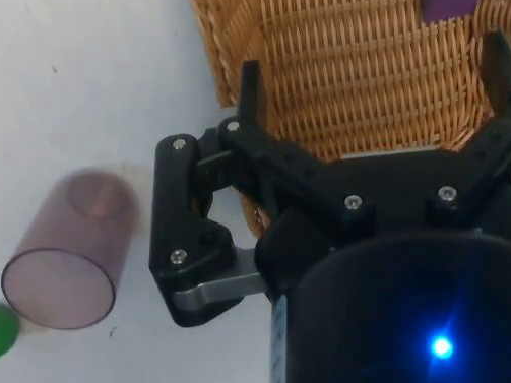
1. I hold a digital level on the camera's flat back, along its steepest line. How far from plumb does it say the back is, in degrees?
55
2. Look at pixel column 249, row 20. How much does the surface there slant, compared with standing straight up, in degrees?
18
